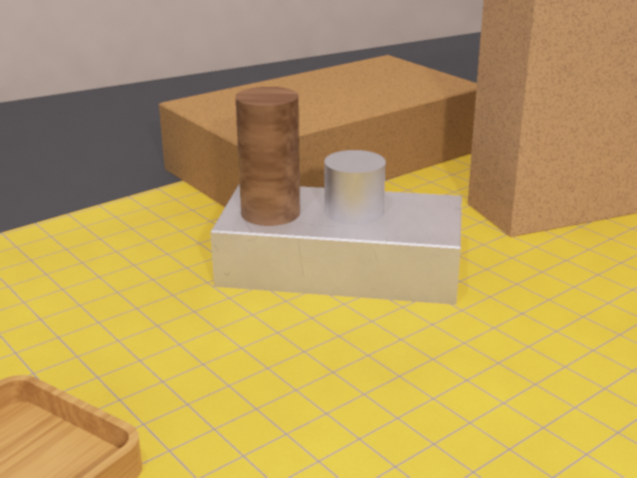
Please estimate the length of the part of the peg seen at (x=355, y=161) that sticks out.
2.0 cm.
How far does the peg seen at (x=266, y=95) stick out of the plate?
4.6 cm.
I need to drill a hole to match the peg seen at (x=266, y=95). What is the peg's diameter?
2.2 cm.
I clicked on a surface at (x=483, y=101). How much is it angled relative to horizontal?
90°.
